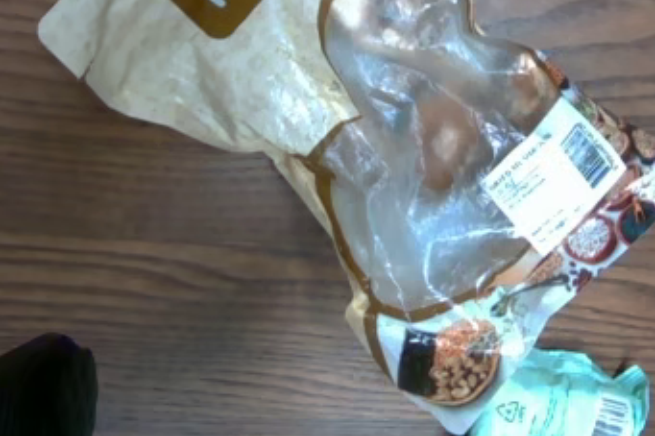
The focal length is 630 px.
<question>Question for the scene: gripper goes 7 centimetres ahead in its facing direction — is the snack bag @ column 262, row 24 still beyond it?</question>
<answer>yes</answer>
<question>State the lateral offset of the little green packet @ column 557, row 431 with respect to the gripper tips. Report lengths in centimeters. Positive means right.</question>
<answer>7.2</answer>
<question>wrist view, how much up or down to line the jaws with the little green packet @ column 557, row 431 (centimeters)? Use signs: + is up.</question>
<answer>-14.6</answer>
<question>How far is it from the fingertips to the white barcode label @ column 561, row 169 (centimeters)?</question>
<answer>15.5</answer>
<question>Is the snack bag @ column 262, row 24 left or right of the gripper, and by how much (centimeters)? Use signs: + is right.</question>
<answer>-3.9</answer>
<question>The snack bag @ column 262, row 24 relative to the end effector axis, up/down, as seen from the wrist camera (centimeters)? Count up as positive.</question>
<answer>2.1</answer>
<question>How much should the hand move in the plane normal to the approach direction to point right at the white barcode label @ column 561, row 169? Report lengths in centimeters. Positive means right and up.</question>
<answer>(6.6, -3.6)</answer>
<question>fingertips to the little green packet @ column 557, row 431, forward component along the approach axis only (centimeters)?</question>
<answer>11.0</answer>
